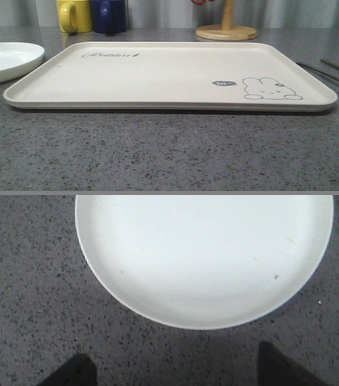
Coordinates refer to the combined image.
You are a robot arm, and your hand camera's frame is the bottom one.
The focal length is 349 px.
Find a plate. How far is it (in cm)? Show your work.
Location: (204, 224)
Endpoints: (77, 234), (330, 234)
Span in pixels = 330 − 77 = 253 px
Actual span ≈ 17.3 cm
Distance from the camera = focal length × actual span ÷ span in pixels = 349 × 17.3 ÷ 253 = 23.9 cm
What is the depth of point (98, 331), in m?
0.251
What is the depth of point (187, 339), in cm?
24.3
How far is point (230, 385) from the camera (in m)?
0.233
